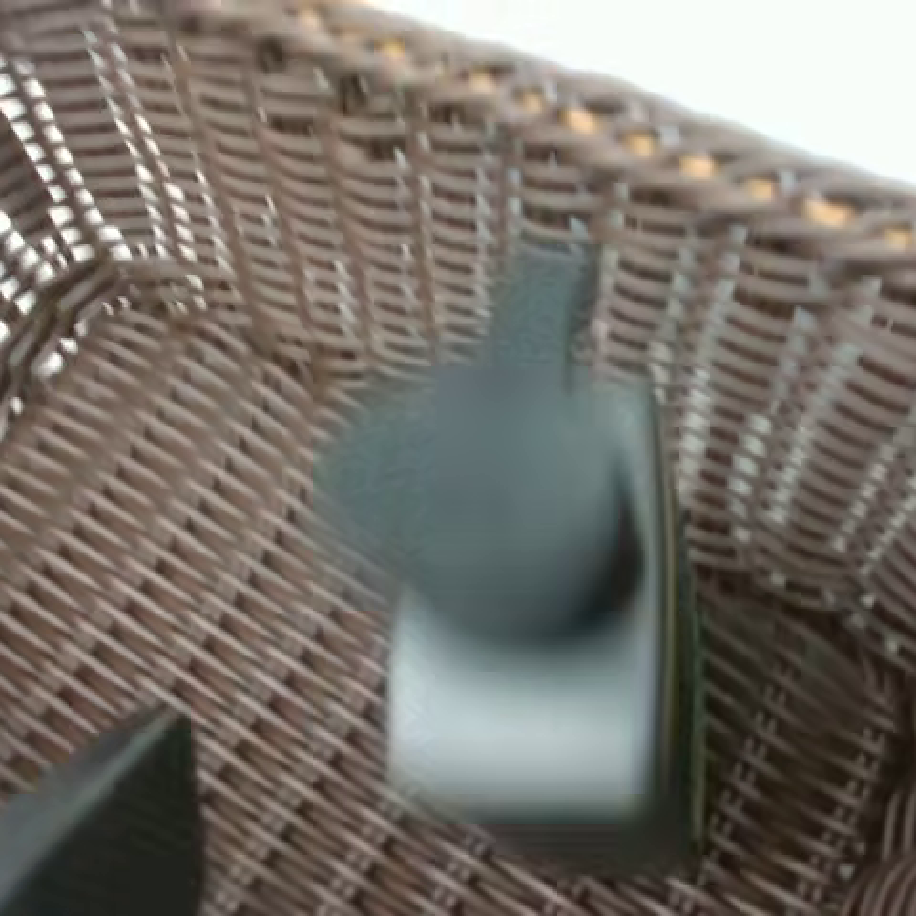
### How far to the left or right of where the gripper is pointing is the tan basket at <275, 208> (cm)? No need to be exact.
To be in line with the tan basket at <275, 208>, the fingertips should slide 6 cm to the left.

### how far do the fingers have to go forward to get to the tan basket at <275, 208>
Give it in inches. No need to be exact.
Along the tool axis, the tan basket at <275, 208> sits beyond the tool tip by 6 in.

